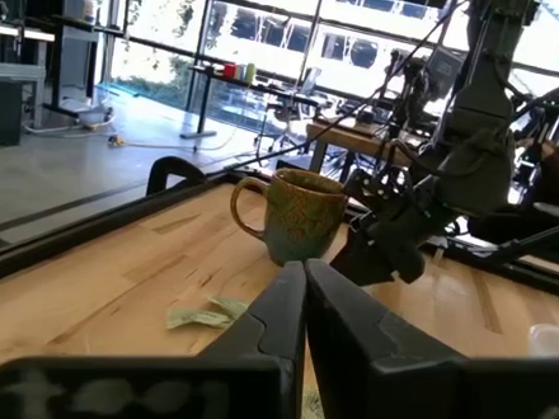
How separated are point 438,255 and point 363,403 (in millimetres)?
702

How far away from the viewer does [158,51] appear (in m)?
4.629

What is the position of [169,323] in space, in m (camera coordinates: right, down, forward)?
(-0.101, 0.104, 0.375)

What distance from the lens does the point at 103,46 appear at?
463.0cm

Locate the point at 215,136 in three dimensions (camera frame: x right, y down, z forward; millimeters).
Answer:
(-732, -831, 4674)

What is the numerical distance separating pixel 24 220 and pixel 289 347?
2.668m

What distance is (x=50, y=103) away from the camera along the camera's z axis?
4.226 meters

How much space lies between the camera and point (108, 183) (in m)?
3.115

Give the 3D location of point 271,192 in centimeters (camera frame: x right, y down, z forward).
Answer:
(-1.0, -2.1, 50.9)

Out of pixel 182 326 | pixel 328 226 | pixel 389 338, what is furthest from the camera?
pixel 328 226

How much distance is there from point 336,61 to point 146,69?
85.57 inches

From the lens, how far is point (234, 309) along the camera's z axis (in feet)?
1.369

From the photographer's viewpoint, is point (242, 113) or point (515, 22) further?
point (242, 113)

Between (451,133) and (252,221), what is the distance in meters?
0.329

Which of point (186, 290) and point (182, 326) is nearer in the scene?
point (182, 326)

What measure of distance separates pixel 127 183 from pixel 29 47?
1.720 m

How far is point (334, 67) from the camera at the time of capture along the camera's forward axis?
425.4 centimetres

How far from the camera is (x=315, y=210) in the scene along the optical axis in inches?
19.83

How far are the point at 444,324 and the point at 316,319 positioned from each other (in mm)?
471

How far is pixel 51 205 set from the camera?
2.545 metres

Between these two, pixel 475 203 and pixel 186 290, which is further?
pixel 186 290

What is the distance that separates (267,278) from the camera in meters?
0.502

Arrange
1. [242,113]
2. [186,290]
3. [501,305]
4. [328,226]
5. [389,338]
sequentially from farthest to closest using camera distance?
[242,113] → [501,305] → [328,226] → [186,290] → [389,338]
